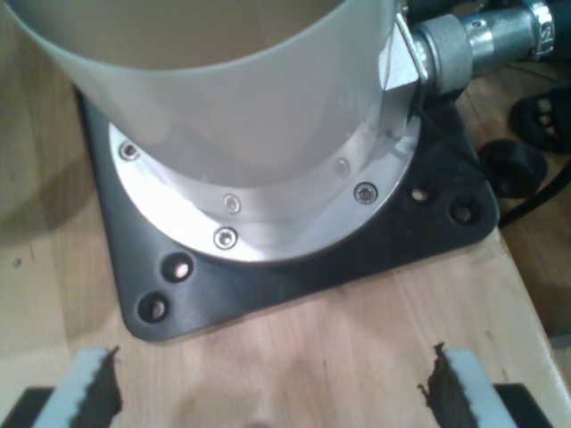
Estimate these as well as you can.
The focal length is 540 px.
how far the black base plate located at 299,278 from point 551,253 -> 826 mm
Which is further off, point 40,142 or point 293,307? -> point 40,142
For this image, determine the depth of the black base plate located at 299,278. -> 204 mm
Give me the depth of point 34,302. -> 217 mm
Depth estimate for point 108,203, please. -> 220 mm
